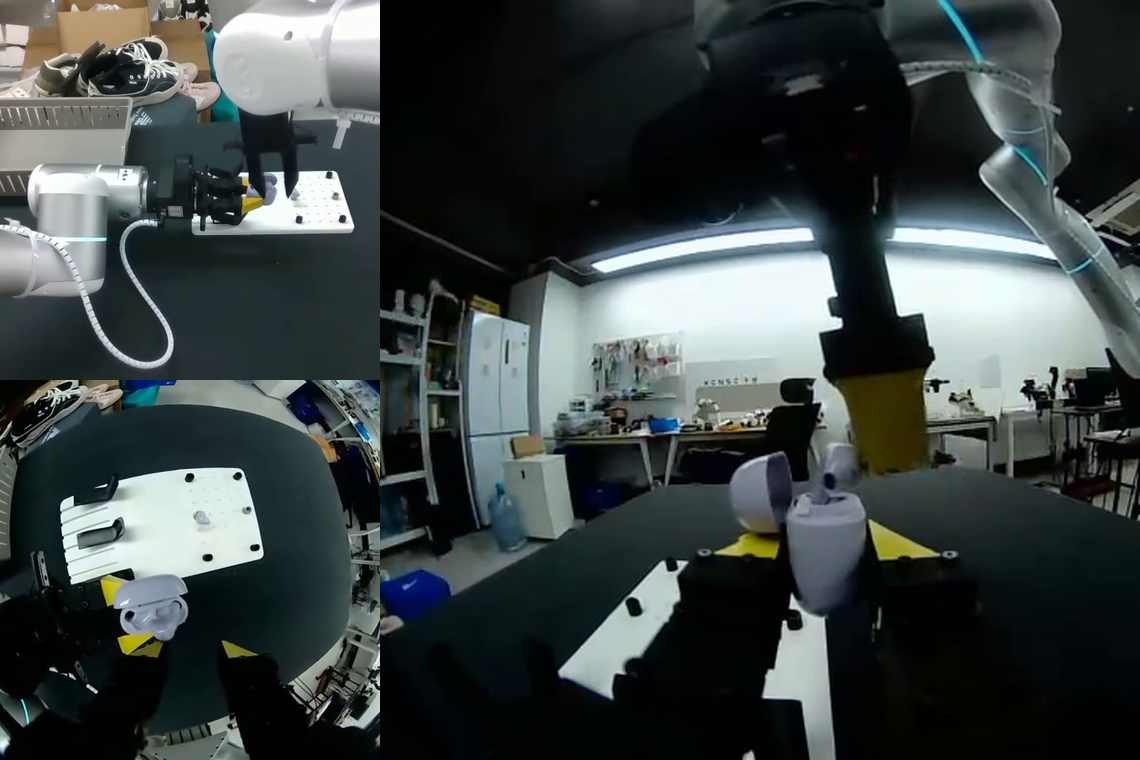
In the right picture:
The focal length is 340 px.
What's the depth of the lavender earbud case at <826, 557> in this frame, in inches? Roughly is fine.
3 inches

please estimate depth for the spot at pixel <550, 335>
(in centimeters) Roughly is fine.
317 centimeters

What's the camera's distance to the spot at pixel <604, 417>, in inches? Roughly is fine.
121 inches

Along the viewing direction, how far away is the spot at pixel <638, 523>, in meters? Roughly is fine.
0.44 meters

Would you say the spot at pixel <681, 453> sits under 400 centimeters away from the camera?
yes

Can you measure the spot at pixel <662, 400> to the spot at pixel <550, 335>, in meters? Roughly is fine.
1.55 meters

